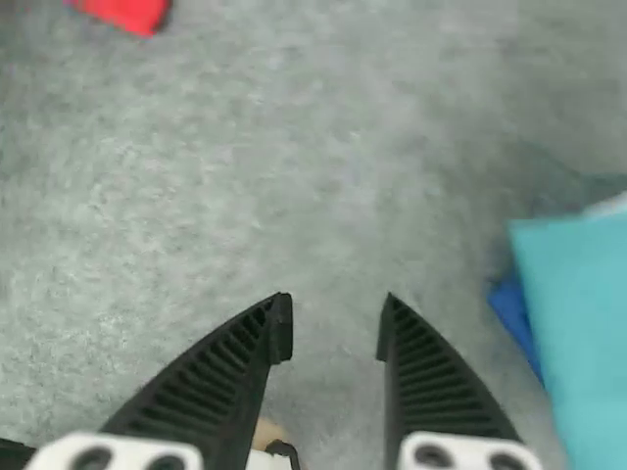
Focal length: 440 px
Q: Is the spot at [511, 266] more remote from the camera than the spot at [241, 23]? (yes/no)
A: Yes.
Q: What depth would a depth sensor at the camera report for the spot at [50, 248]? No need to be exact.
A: 23 centimeters.
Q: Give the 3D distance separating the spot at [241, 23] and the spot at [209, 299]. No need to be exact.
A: 14 centimeters.
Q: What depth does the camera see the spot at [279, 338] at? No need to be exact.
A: 12 centimeters.
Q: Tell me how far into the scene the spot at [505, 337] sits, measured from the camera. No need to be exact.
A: 26 centimeters.
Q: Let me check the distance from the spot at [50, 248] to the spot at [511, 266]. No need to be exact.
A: 25 centimeters.
